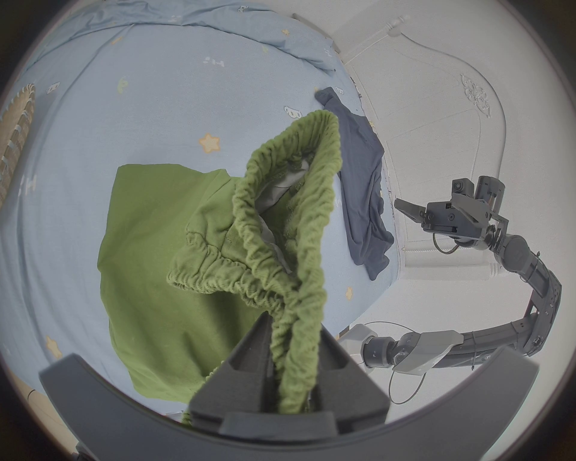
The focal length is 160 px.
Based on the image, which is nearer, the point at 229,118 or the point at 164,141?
the point at 164,141

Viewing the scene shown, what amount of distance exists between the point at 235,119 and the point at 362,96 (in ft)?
2.71

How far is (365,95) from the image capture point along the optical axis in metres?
0.64

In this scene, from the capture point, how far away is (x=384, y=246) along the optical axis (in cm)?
43.6

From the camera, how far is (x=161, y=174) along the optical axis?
15.9cm

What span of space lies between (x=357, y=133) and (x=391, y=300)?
2.323 feet

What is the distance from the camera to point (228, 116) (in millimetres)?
236

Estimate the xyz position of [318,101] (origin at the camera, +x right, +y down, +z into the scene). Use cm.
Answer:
(9.7, -41.1, 40.1)

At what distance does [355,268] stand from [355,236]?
0.302 ft

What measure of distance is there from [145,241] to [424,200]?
0.86 meters

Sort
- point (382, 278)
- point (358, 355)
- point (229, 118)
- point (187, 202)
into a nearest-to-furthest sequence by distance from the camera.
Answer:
1. point (187, 202)
2. point (229, 118)
3. point (358, 355)
4. point (382, 278)

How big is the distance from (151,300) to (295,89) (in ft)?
1.86

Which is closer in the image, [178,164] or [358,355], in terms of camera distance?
[178,164]

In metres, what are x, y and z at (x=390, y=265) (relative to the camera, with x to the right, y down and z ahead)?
(0.411, 0.139, 0.544)

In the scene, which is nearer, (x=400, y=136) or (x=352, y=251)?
(x=352, y=251)

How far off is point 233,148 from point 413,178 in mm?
730

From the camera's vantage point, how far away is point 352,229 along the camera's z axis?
1.260 ft

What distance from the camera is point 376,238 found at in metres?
0.45

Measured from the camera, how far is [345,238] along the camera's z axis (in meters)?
0.39

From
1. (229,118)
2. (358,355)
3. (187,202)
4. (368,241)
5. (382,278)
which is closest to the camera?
(187,202)

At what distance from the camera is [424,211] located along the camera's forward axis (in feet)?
0.66

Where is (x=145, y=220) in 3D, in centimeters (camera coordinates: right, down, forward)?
(-17.0, -1.3, 14.6)

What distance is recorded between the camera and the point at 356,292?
15.60 inches
